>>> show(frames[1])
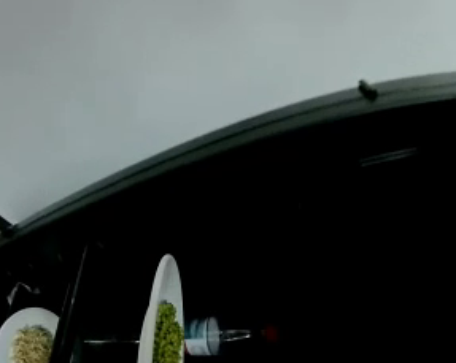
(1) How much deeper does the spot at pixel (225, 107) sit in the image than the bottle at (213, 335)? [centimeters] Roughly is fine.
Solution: approximately 18 centimetres
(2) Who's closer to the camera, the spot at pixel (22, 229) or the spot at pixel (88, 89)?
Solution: the spot at pixel (22, 229)
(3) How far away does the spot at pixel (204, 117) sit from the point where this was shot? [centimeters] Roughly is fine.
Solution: approximately 51 centimetres
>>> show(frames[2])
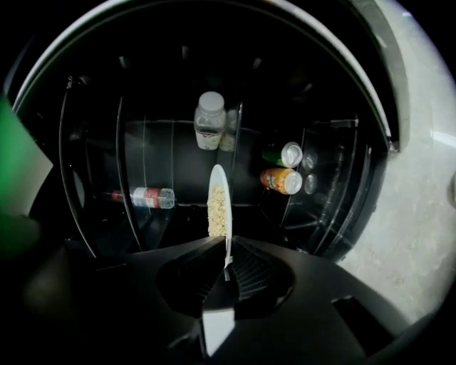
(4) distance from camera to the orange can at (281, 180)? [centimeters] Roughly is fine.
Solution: approximately 27 centimetres
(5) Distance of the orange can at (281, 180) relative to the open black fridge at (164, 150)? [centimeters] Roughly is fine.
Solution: approximately 36 centimetres
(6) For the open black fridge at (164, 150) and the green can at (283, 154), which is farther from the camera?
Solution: the open black fridge
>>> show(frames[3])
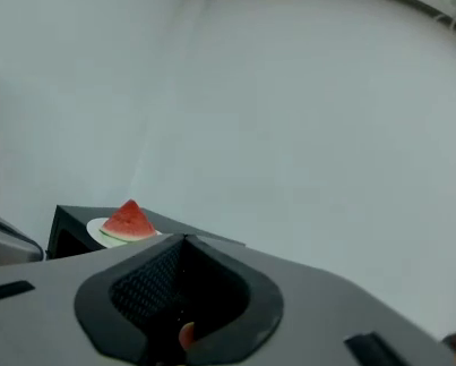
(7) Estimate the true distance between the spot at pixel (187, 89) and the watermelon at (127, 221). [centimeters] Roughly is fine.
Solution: approximately 67 centimetres
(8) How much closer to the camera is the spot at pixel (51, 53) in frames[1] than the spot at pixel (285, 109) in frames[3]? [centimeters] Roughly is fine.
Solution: 26 centimetres
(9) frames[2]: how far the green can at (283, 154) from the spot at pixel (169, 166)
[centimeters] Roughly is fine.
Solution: approximately 35 centimetres
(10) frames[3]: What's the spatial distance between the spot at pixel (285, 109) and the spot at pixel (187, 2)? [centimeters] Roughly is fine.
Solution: approximately 100 centimetres
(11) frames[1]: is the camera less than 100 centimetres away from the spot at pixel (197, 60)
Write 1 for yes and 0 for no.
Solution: 1
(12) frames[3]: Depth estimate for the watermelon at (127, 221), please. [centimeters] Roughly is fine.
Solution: approximately 25 centimetres
